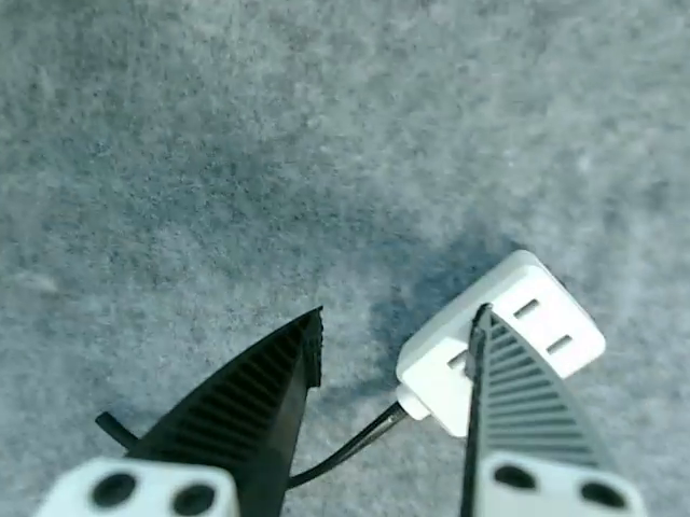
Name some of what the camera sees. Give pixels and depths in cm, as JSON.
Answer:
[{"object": "white rectangular outlet socket block", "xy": [506, 290], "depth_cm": 15.5}]

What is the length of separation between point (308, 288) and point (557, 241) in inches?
3.61

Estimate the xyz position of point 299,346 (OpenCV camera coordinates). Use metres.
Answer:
(-0.011, 0.021, 0.122)

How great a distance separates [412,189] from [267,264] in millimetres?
64

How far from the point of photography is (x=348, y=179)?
0.177 m

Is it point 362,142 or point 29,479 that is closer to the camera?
point 362,142

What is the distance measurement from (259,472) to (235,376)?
0.080ft

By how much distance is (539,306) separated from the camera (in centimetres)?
15.4

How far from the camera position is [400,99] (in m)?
0.166

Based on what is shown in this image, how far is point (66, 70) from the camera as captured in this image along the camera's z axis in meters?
0.192

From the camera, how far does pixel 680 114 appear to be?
0.149 meters

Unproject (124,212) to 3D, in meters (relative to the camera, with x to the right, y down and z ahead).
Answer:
(-0.092, -0.020, 0.204)

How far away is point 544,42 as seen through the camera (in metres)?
0.151

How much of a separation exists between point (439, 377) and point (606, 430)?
0.214 ft

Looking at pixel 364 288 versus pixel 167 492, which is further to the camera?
pixel 364 288

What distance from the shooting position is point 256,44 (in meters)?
0.172

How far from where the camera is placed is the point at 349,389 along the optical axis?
0.197 metres
